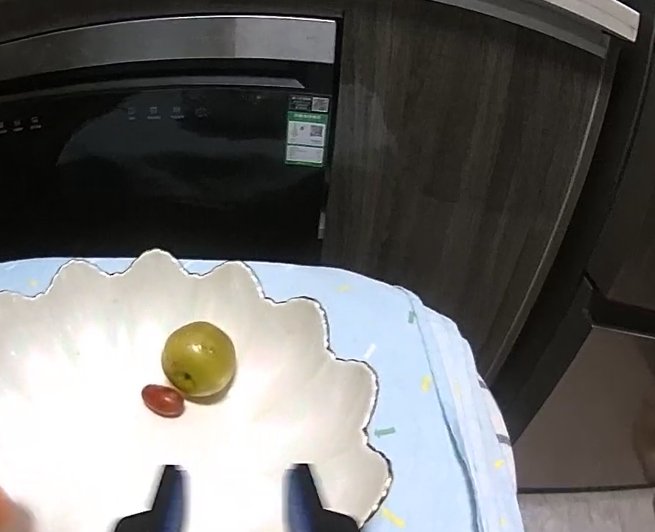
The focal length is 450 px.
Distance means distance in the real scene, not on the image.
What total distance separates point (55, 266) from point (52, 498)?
261mm

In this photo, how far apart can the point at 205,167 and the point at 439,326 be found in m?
0.331

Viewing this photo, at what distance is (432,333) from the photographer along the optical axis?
35.9 cm

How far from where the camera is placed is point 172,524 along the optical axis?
8.2 centimetres

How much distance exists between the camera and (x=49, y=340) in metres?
0.274

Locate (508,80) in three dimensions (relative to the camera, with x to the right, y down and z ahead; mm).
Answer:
(214, -218, 465)

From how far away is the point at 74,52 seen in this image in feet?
1.393

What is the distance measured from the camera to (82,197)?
536 millimetres

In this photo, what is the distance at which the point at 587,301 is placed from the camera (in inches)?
20.85

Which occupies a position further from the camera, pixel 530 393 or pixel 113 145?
pixel 530 393

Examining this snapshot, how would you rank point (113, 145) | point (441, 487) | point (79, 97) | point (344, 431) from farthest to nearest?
1. point (113, 145)
2. point (79, 97)
3. point (441, 487)
4. point (344, 431)

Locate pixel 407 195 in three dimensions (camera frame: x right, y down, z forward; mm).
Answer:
(100, -88, 553)

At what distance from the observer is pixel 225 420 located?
0.894ft

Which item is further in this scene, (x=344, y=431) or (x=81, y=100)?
(x=81, y=100)

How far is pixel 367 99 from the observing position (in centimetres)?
48.6

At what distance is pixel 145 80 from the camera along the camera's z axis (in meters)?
0.459

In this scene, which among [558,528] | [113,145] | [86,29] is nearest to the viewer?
[86,29]

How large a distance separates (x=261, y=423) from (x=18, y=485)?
6.40 inches

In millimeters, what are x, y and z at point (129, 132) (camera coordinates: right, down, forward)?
(-227, -170, 493)

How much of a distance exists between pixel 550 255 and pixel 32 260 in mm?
650

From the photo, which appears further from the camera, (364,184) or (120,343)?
(364,184)

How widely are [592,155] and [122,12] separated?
575 millimetres

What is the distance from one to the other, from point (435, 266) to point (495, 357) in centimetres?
21.9
